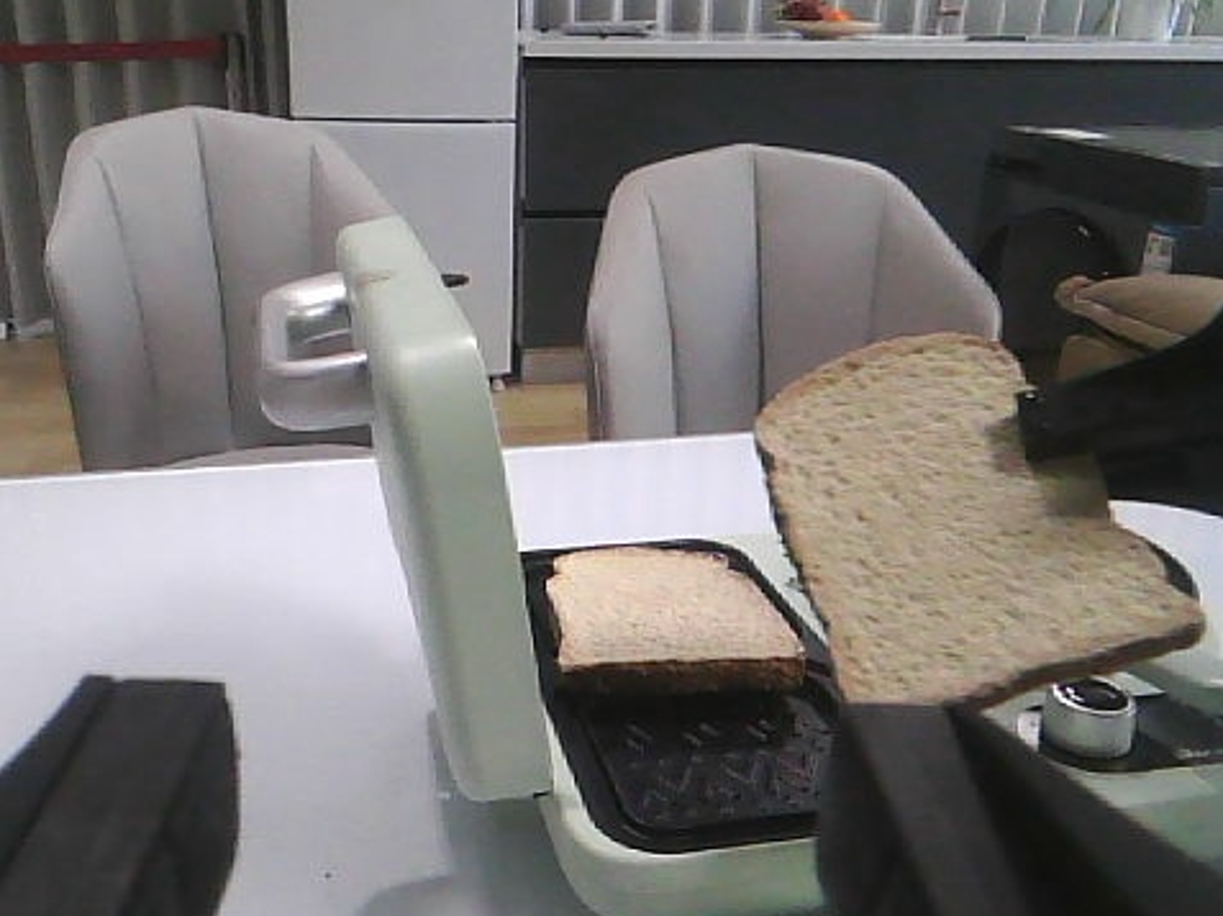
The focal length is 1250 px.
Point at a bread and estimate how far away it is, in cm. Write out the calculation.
Pixel: (975, 578)
Edge pixels: (802, 582), (1095, 470)
Apparent span = √((1095 − 802)² + (582 − 470)²) = 314 px
Physical span ≈ 9.8 cm
Depth = focal length × physical span / apparent span = 1250 × 9.8 / 314 = 39.0 cm
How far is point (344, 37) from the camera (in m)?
3.106
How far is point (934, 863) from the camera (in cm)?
9.0
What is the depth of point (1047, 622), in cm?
37.9
